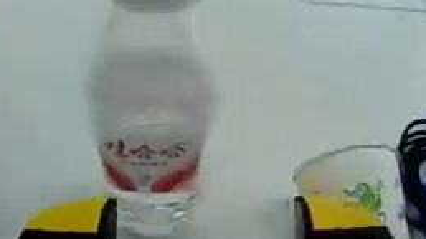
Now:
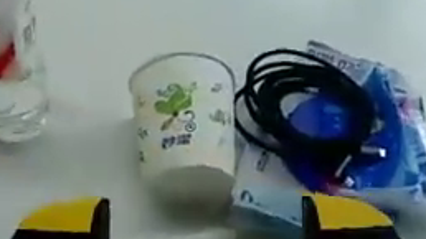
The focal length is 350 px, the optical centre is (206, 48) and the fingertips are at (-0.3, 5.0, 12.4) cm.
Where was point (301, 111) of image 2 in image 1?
out of view
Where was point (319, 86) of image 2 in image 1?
out of view
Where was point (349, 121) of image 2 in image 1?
out of view
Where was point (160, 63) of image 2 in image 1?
[342, 155]
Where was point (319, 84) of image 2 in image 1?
out of view
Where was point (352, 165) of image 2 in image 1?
out of view
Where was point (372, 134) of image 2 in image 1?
out of view
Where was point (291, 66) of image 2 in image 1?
out of view
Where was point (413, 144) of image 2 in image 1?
out of view
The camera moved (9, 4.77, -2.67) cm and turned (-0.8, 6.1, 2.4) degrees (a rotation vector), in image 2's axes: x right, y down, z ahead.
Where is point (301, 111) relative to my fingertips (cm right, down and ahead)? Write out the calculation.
Same point in image 1: out of view, so can't triangulate
Depth by eye ≈ 27.0 cm
Right of the camera ≈ 7.6 cm
Down from the camera ≈ 5.1 cm
From the fingertips = (right, down, depth) − fingertips = (7.6, 5.1, 27.0) − (-0.3, 5.0, 12.4) = (7.9, 0.1, 14.6) cm
Between the fingers? no
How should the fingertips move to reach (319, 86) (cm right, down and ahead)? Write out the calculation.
Same point in image 1: out of view, so can't triangulate
Depth by eye ≈ 29.3 cm
Right of the camera ≈ 9.9 cm
Down from the camera ≈ 3.3 cm
From the fingertips = (right, down, depth) − fingertips = (9.9, 3.3, 29.3) − (-0.3, 5.0, 12.4) = (10.2, -1.7, 16.9) cm
Between the fingers? no
